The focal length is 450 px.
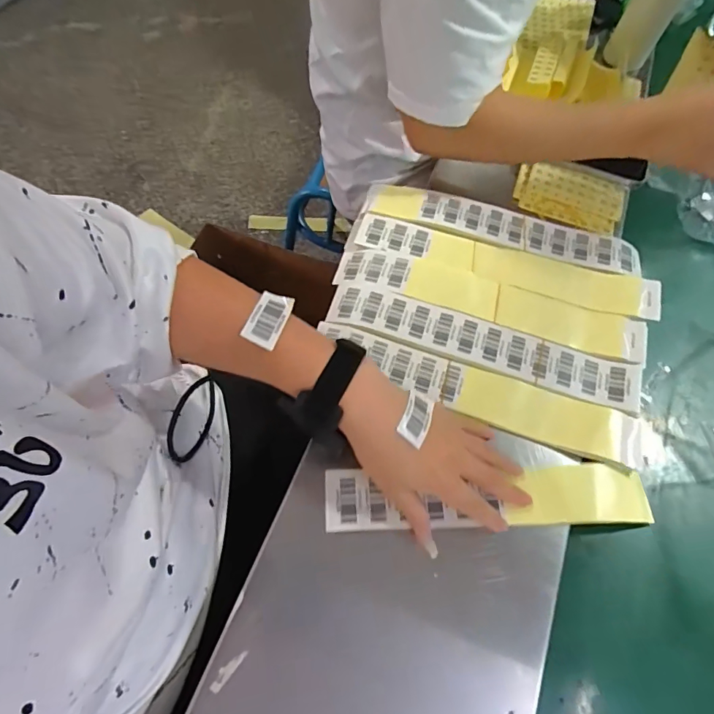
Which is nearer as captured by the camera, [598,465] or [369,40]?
[598,465]

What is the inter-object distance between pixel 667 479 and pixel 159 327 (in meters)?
0.488

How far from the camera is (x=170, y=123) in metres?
1.606

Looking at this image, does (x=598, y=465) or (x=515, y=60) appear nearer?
(x=598, y=465)

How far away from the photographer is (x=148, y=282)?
314mm

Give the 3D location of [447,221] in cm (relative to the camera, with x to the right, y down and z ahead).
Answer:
(10.5, -15.6, 52.2)

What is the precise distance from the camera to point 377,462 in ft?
1.183

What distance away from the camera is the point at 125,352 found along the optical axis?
1.029ft

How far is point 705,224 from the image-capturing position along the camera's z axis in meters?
0.580

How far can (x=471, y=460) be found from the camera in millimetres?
383

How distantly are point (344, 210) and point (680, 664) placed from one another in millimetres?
675

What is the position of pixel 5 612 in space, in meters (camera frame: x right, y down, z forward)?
(-0.172, 0.125, 0.223)

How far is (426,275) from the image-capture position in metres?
0.483

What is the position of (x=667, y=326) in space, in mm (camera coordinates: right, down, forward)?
(361, -35, 526)

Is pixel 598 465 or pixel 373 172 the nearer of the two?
pixel 598 465

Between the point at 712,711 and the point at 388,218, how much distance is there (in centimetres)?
53.9

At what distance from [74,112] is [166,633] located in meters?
1.859

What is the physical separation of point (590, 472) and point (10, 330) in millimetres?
442

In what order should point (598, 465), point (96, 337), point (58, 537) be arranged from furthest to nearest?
point (598, 465)
point (96, 337)
point (58, 537)

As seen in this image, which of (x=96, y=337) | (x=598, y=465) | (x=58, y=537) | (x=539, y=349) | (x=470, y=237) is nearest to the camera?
(x=58, y=537)

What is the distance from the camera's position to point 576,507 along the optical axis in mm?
401

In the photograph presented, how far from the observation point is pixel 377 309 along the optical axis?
1.518 ft

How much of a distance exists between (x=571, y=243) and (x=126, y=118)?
1700 millimetres
